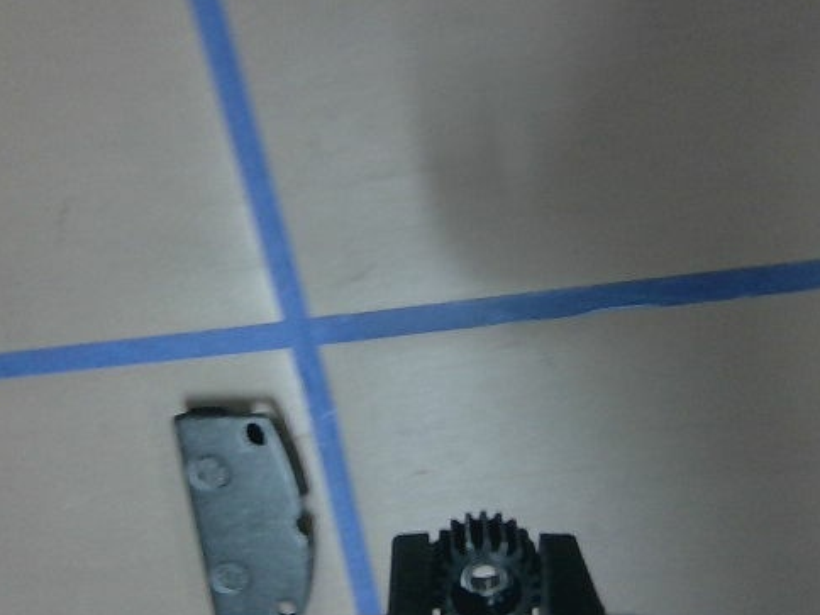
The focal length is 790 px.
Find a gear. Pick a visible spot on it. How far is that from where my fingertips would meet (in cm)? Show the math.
Where the fingertips would meet: pixel (483, 583), depth ≈ 16.0 cm
Gear: pixel (488, 578), depth ≈ 14.5 cm
Ahead = object depth - fingertip depth = 14.5 - 16.0 = -1.5 cm
Right of the fingertips ≈ 0.0 cm
Down from the fingertips ≈ -0.6 cm
Total distance = sqrt(ahead^2 + right^2 + down^2) = sqrt((-1.5)^2 + 0.0^2 + (-0.6)^2) = 1.6 cm
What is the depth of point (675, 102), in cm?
23.4
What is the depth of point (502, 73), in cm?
23.6
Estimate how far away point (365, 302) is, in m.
0.26
